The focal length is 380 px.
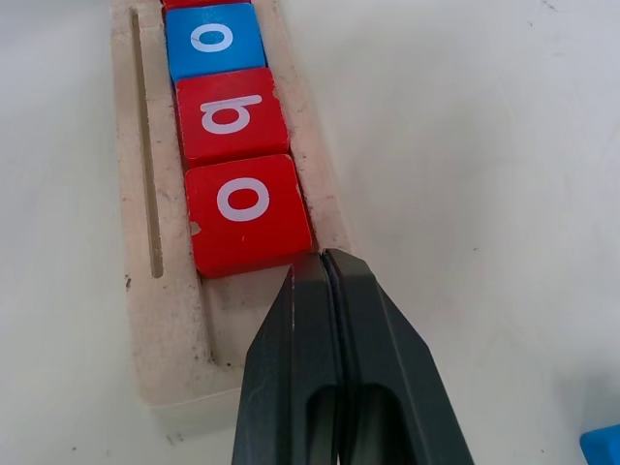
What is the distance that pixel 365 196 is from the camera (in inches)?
4.84

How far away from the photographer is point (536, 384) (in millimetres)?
104

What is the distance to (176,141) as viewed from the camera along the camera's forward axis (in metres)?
0.109

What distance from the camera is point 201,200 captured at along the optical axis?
0.098m

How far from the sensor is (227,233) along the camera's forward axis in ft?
0.311

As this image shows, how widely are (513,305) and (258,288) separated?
74mm

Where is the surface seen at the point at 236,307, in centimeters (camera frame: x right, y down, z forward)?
(-1.7, 1.9, 9.7)

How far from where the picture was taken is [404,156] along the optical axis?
0.421 feet

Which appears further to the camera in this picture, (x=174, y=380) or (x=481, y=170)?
(x=481, y=170)

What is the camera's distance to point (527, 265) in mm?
116

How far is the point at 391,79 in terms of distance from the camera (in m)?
0.140

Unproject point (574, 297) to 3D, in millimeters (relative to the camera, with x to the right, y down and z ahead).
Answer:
(80, 20, 112)

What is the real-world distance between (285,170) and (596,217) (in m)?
0.102

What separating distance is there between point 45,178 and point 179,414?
86mm

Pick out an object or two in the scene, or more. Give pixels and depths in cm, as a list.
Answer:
- tray (174, 319): 9.1 cm

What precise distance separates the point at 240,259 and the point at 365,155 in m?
0.060

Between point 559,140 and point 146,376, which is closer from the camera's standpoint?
point 146,376
